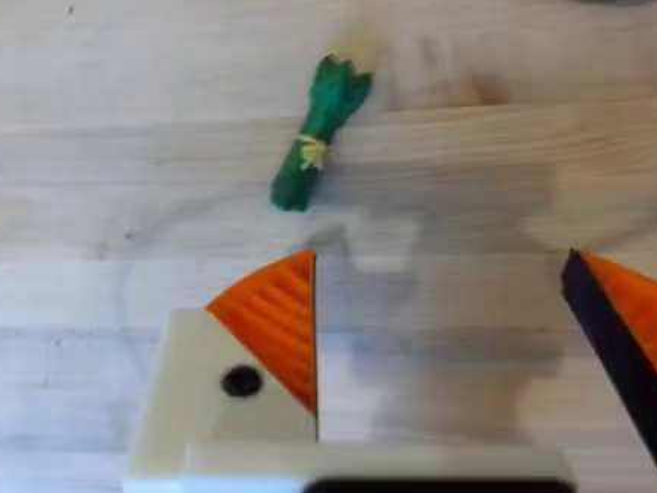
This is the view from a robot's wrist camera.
In this picture, how far from the camera is the vegetable located at (x=319, y=134)?
[1] 56 inches
[2] 27 inches
[3] 13 inches
Answer: 3
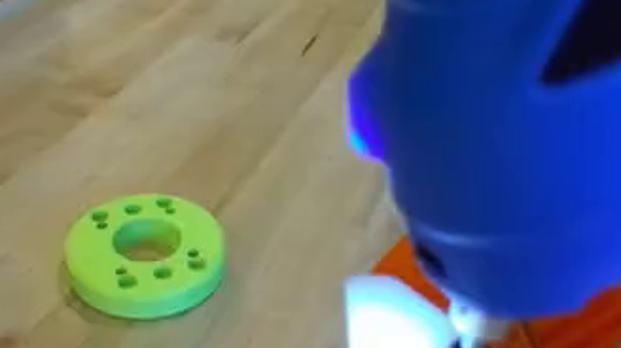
In this picture, how far from the camera is pixel (x=478, y=67)?
[1] 4 inches
[2] 2 inches
Answer: 1
